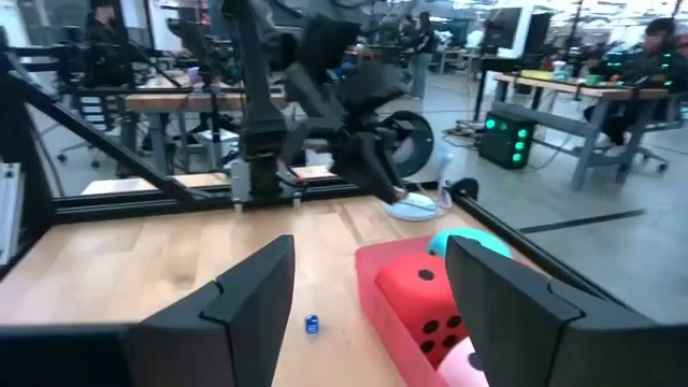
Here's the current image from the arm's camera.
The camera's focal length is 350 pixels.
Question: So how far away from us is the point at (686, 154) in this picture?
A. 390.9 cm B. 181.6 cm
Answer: A.

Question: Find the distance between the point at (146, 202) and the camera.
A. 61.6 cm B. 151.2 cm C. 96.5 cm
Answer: A.

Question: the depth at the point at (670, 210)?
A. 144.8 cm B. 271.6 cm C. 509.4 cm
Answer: B.

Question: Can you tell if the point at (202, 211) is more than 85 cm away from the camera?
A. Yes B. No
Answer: B.

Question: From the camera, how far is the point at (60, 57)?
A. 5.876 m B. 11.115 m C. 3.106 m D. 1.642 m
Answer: D.

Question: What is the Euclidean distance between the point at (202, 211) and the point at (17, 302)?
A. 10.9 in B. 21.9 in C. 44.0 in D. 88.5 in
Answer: A.

